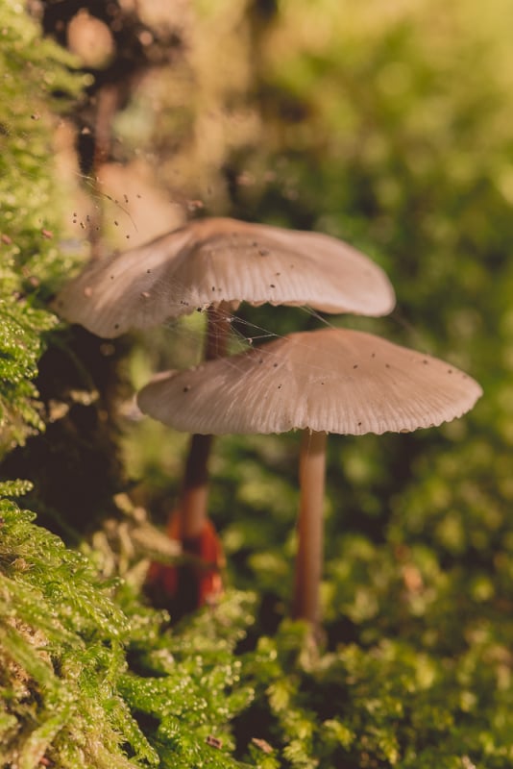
Taking its longest dimension, the mushroom cap at (313, 389) measures about 3.1 centimetres.
The physical width of the red object on ground at (189, 576) comes out to 0.8 centimetres.
Of the red object on ground at (189, 576) and the mushroom cap at (313, 389), the one farther from the camera is the red object on ground.
Width-wise, the mushroom at (217, 290) comes in at 3.0 centimetres.
